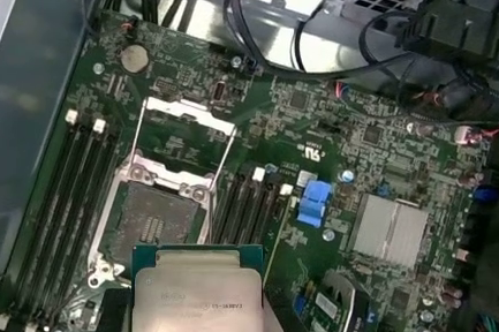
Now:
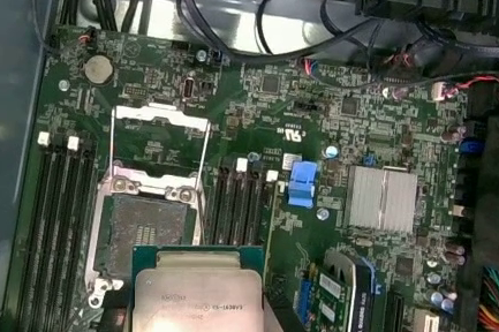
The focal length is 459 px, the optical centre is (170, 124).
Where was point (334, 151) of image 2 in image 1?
[350, 176]
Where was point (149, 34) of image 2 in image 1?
[188, 32]
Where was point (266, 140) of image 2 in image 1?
[286, 154]
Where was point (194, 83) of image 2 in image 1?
[224, 87]
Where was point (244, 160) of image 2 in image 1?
[262, 170]
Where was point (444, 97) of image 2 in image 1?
[467, 141]
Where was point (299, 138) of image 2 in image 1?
[317, 158]
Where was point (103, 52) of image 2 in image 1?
[141, 42]
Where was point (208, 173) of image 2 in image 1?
[223, 177]
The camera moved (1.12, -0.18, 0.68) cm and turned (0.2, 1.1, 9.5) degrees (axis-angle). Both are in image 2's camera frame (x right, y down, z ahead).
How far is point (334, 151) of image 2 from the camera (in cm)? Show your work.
Match in image 1: (350, 176)
Lens distortion: small
Corrected for the turn = (350, 176) rotated by (-0.2, -1.1, -9.5) degrees = (346, 148)
Shift in x = 346 − 334 = 12 px
Pixels from centre = 346 − 170 = 176 px
Depth = (focal length × move right − pixels from centre × move ahead) / shift = (459 × 1.12 − 176 × 0.68) / 12 = (514.08 − 119.68) / 12 = 394.4 / 12 = 32.9 cm
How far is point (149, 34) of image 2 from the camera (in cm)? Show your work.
Match in image 1: (188, 32)
Lens distortion: small
Corrected for the turn = (188, 32) rotated by (-0.2, -1.1, -9.5) degrees = (164, 33)
Shift in x = 164 − 149 = 15 px
Pixels from centre = 164 − 170 = -6 px
Depth = (focal length × move right − pixels from centre × move ahead) / shift = (459 × 1.12 − (-6) × 0.68) / 15 = (514.08 − (-4.08)) / 15 = 518.16 / 15 = 34.5 cm
